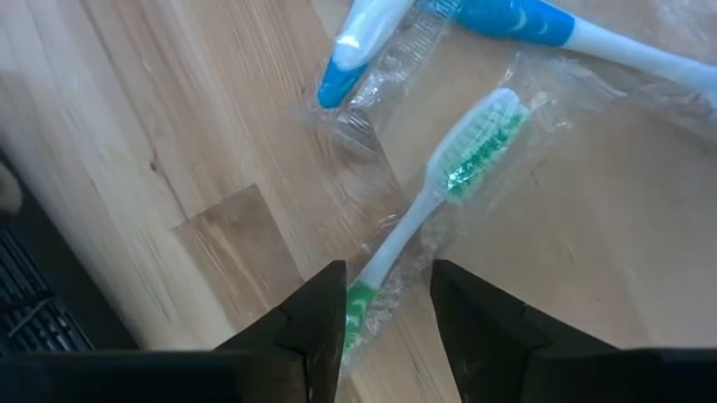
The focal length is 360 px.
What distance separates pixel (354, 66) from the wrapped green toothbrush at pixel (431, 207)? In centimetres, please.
4.6

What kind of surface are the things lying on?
They are lying on a light brown wooden surface.

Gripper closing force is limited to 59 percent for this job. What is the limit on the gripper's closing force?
59 percent

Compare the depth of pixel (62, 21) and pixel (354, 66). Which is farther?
pixel (62, 21)

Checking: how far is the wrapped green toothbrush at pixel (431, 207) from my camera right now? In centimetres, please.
10.9

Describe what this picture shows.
A black gripper is positioned over a green and white toothbrush in clear plastic wrap, with blue and white wrapped items nearby on a wooden surface.

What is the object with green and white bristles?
It is a toothbrush in a clear plastic wrapper.

